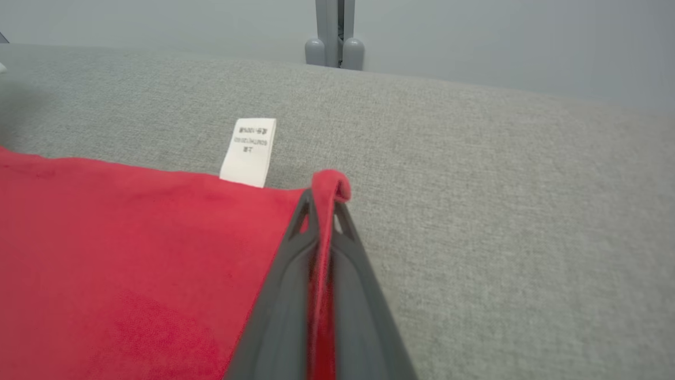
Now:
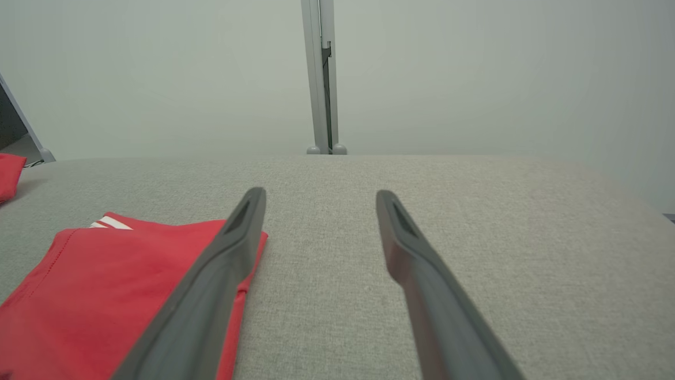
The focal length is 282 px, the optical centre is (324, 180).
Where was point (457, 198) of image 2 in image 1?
[560, 238]
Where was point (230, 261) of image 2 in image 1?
on the gripper
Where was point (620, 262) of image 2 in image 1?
out of view
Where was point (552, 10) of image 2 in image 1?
out of view
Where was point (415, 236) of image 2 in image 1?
on the gripper
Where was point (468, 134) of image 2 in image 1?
[556, 46]
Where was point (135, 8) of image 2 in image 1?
out of view
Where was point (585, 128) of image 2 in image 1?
out of view
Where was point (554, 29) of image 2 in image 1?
out of view
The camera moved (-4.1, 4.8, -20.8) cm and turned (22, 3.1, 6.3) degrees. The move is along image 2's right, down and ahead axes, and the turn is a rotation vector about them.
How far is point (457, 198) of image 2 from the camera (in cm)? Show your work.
Match in image 1: (560, 238)
Lens distortion: too large to triangulate
Estimated depth ≈ 33.6 cm
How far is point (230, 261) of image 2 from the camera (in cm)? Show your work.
Match in image 1: it moves with the camera, so can't triangulate
Estimated depth ≈ 7.7 cm
